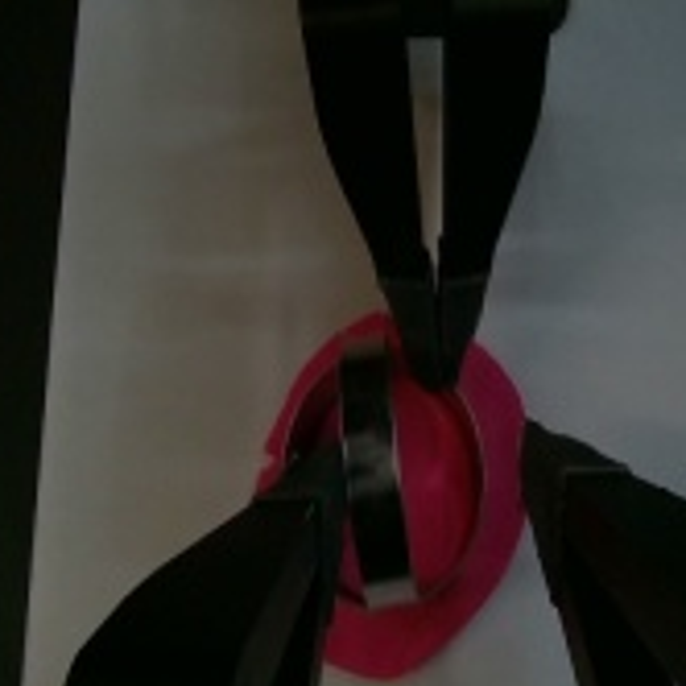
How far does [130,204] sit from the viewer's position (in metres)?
0.232

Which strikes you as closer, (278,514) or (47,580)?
(278,514)

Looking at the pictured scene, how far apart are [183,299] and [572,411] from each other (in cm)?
13.2

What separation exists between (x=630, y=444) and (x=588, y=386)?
1.9 cm

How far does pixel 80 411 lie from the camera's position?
224 millimetres

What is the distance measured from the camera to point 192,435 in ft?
0.715

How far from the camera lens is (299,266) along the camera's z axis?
221 mm

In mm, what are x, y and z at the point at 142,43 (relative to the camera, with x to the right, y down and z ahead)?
(-71, -79, 241)

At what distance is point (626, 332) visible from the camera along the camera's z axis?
0.204 metres

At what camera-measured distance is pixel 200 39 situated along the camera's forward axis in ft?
0.781

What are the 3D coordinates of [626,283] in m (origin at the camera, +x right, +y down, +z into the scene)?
(0.093, -0.015, 0.207)

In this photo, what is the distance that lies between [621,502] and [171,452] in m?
0.156

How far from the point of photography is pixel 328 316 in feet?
0.714

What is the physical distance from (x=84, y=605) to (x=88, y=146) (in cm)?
11.8

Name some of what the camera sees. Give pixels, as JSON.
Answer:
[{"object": "cutter", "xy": [378, 485]}, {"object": "dough", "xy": [448, 588]}]

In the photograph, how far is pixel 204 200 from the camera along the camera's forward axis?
9.02 inches

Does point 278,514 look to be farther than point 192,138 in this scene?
No
